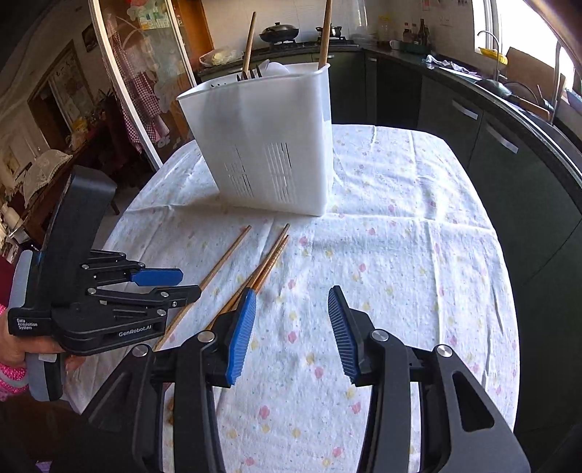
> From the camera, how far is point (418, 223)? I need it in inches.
Roughly 8.6 inches from the viewpoint.
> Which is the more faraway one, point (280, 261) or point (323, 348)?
It would be point (280, 261).
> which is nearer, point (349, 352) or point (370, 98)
Closer: point (349, 352)
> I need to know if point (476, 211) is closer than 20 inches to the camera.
yes
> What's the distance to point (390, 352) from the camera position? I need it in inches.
Roughly 2.6 inches.
